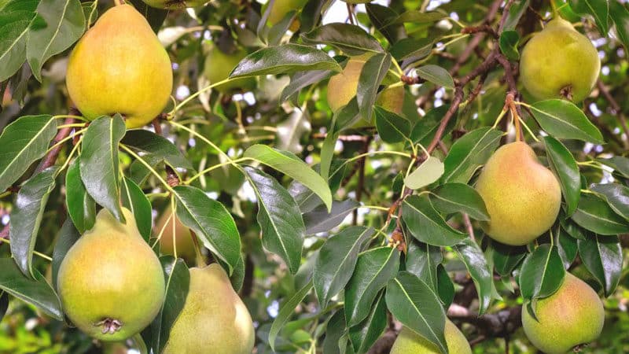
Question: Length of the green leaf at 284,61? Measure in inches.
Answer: about 3.0 inches

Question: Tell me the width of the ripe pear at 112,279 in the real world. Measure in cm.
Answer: about 7.1 centimeters

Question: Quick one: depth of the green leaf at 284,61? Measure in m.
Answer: about 0.901 meters

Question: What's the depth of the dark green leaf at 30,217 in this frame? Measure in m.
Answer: about 0.827 meters

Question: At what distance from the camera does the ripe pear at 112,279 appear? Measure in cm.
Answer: about 78.7 centimeters

